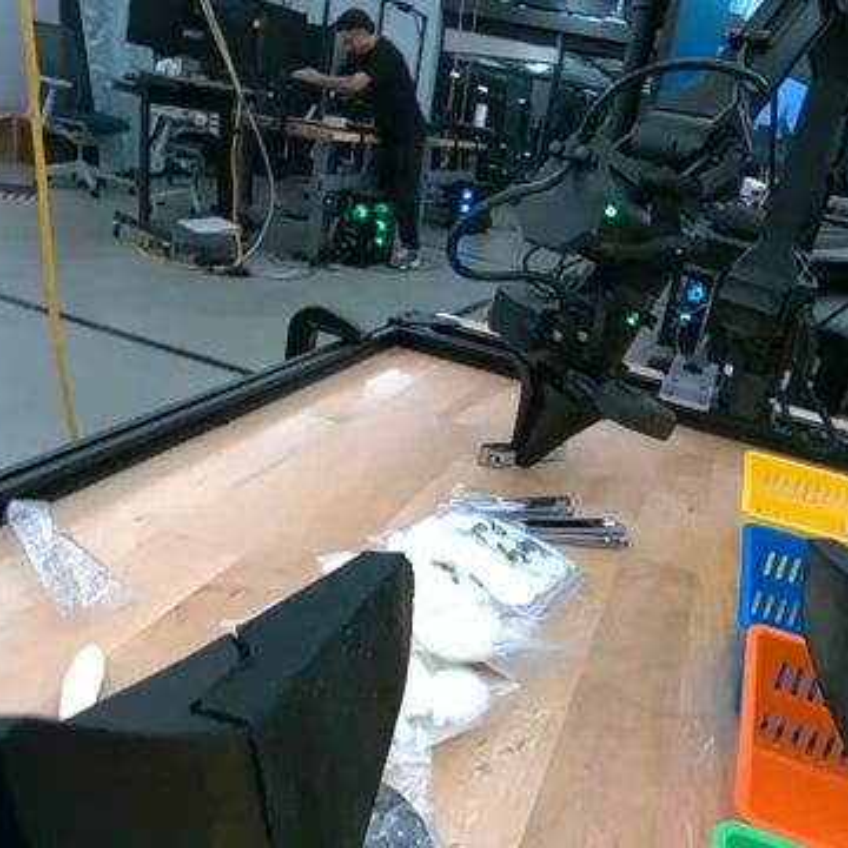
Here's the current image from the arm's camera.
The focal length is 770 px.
[request] by how far is the orange bin @ [802, 799] above or below the gripper axis in the wrist cam image
[1] down by 21 cm [2] up by 21 cm
[reply] 1
[request] gripper has to go left to reach the orange bin @ [802, 799]?
[1] No [2] Yes
[reply] 1
[request] Horizontal and vertical move so the jaws point at the blue bin @ [771, 590]?
[1] right by 12 cm / up by 17 cm [2] right by 12 cm / down by 17 cm [3] left by 12 cm / down by 17 cm [4] left by 12 cm / up by 17 cm
[reply] 2
[request] What's the approach distance from the fingertips to the blue bin @ [771, 590]?
[1] 223 cm [2] 111 cm [3] 55 cm [4] 27 cm
[reply] 4
[request] How far should I advance the hand so its fingertips are level with the orange bin @ [802, 799]?
[1] 31 cm [2] 16 cm
[reply] 2
